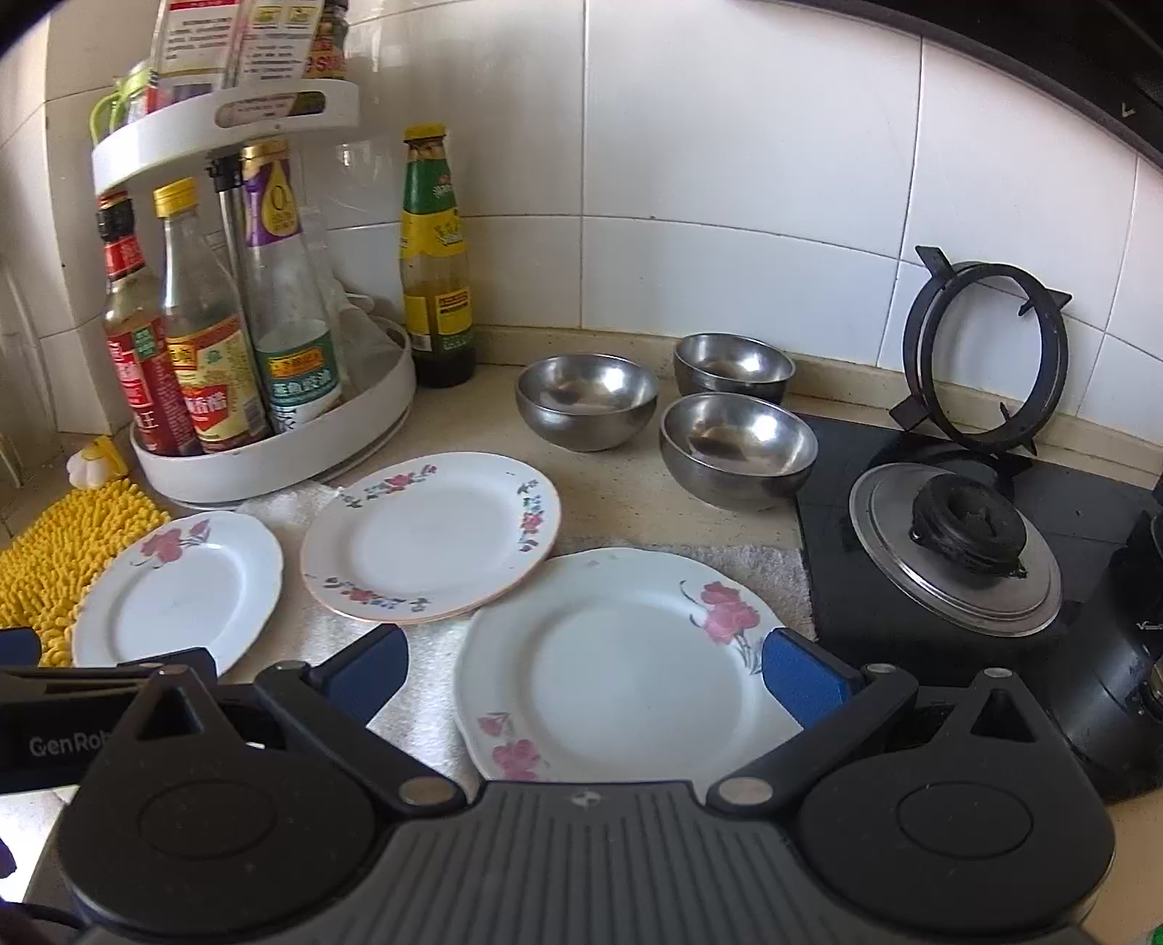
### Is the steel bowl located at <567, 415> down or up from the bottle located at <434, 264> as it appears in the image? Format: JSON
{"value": "down"}

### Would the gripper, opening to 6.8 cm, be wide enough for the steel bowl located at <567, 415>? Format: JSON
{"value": false}

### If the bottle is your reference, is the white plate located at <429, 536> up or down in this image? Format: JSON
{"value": "down"}

